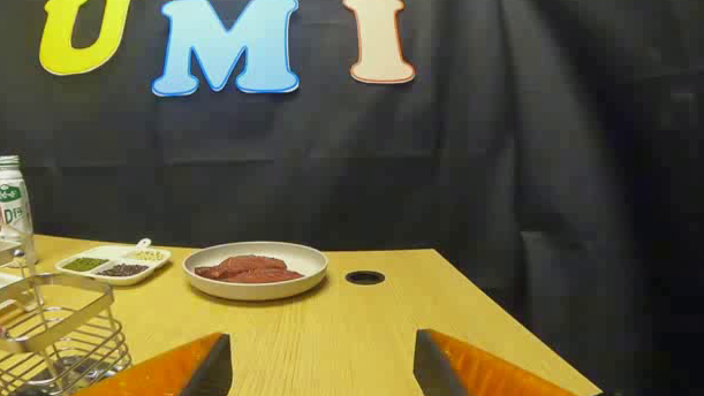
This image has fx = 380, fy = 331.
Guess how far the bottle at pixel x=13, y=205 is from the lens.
40.0 cm

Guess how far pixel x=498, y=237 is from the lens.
86.6 cm

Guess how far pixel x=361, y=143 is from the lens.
86.7 cm

